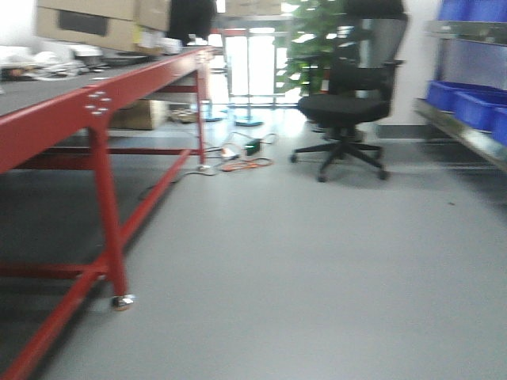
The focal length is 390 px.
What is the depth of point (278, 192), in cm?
240.2
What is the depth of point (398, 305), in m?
1.41
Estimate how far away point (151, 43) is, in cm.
171.6
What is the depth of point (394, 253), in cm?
174.3
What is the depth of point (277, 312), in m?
1.40
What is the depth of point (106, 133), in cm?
118.3
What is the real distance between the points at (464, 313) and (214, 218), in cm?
120.8
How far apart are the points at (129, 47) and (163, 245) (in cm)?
88.4
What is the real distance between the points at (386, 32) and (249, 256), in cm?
178.2
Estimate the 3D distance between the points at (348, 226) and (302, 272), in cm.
50.8
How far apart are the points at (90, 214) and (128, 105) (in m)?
1.07
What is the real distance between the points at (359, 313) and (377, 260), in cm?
33.8
